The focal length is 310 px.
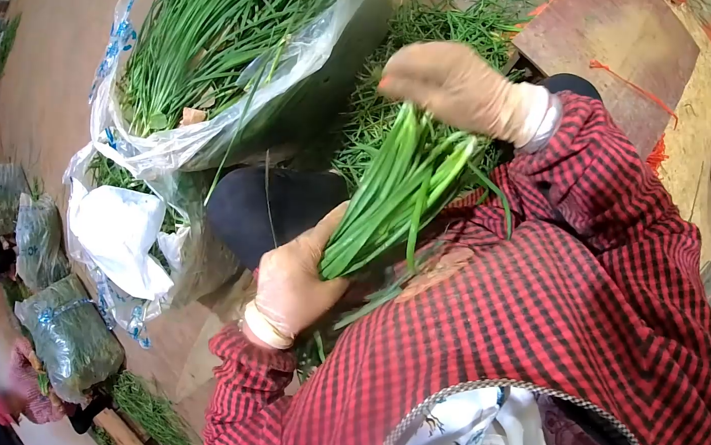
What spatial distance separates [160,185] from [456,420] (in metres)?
0.58

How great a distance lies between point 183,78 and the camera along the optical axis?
1.328ft

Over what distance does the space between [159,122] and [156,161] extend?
0.07 m

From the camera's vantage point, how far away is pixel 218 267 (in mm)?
772

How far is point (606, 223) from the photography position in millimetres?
204

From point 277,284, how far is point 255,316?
44 mm

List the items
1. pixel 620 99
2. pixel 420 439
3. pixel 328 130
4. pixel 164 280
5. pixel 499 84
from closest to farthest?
pixel 420 439, pixel 499 84, pixel 620 99, pixel 164 280, pixel 328 130

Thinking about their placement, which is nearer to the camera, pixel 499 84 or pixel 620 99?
pixel 499 84

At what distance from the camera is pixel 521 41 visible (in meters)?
0.39

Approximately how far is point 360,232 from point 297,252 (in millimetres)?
64

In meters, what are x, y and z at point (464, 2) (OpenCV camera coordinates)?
(0.284, -0.590, 0.642)

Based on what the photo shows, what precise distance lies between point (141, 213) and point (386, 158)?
0.49 meters

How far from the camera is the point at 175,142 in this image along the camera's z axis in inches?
15.76

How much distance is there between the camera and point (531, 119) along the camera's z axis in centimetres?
21.0

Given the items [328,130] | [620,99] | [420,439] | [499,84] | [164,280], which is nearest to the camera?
[420,439]

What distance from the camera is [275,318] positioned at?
0.941 ft

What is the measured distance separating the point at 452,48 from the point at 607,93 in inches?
14.71

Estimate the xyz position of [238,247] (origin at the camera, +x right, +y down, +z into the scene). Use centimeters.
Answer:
(-16.1, 3.5, 40.8)

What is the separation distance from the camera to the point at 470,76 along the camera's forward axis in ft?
0.72

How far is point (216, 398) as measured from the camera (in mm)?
300

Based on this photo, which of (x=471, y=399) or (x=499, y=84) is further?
(x=499, y=84)

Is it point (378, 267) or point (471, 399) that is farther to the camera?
point (378, 267)

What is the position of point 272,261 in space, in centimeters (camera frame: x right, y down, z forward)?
(-8.4, 4.0, 30.7)
